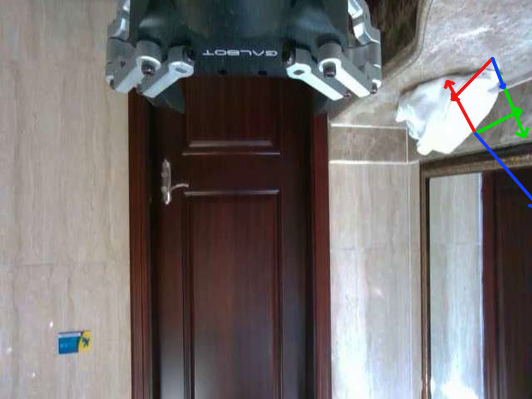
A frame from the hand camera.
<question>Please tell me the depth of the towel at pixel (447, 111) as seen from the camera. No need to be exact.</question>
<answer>It's roughly 72 cm from the lens.</answer>
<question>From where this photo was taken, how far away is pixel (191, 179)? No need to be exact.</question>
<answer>That's 124 cm.</answer>
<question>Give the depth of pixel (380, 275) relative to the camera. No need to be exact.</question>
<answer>Roughly 124 cm.</answer>
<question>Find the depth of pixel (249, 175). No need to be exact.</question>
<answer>Estimated at 126 cm.</answer>
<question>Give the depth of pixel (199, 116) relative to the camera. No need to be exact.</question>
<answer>About 124 cm.</answer>
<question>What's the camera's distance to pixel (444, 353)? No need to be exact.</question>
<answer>Roughly 127 cm.</answer>
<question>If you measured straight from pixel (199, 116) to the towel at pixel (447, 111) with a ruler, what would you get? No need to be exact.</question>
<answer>Around 94 cm, point to point.</answer>
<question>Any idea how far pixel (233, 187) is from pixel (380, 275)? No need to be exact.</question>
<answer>Roughly 74 cm in a straight line.</answer>
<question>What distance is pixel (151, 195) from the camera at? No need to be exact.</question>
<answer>Pixel (151, 195) sits about 117 cm away.</answer>
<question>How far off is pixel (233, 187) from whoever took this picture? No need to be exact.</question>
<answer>Roughly 126 cm.</answer>
